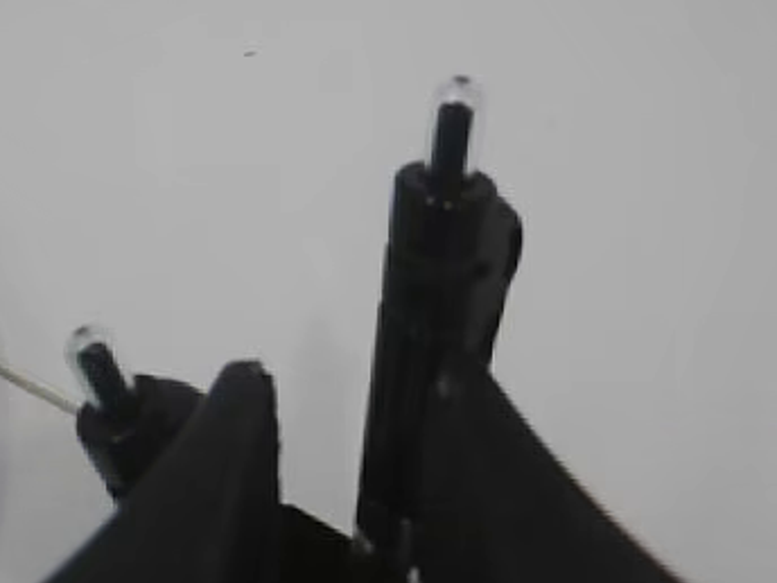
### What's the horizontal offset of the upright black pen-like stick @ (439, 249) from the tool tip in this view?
That's 1 centimeter right.

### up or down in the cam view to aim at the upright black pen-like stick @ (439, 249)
Looks like up.

